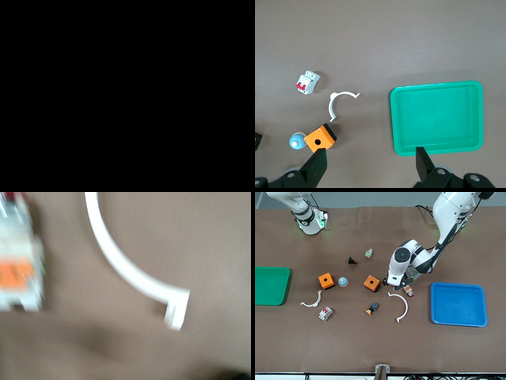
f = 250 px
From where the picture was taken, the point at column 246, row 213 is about 19 cm away.
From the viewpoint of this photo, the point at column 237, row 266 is 20 cm away.
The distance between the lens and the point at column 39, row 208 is 18 cm.
